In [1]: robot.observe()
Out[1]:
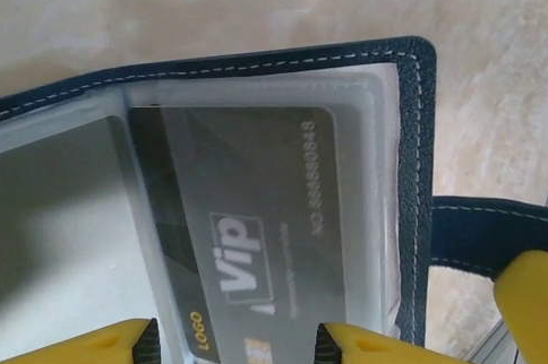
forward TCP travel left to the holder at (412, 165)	0.9 inches
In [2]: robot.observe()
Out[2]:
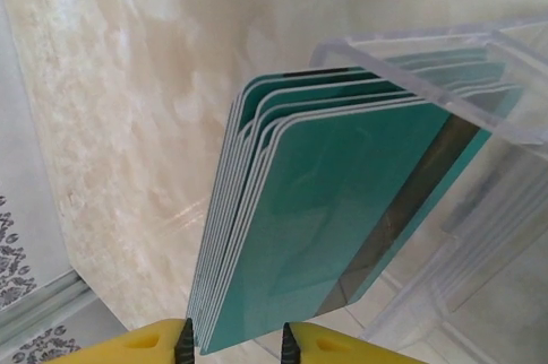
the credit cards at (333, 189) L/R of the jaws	right
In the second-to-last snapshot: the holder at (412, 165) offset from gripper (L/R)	1.6 inches right
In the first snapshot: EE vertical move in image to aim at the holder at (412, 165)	up
